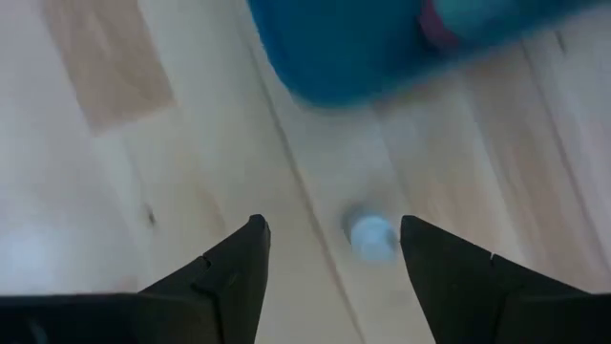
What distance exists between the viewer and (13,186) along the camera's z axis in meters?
0.153

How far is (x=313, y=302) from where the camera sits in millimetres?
152

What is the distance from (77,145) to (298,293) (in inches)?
5.16

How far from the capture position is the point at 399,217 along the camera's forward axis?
149 mm

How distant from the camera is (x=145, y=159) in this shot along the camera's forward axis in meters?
0.151

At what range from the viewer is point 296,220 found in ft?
0.493

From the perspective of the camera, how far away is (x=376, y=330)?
6.00 inches

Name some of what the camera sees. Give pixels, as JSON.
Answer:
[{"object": "cap", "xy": [370, 235]}]

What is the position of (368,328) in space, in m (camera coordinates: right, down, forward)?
(0.031, 0.076, 0.152)

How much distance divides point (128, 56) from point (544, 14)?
0.198 m

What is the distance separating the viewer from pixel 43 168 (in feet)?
0.498

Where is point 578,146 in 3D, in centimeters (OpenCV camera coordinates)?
(12.9, -1.3, 14.6)

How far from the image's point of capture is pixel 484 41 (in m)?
0.141

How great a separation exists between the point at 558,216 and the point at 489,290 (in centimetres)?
12.0

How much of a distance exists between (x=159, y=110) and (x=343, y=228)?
10.6 centimetres
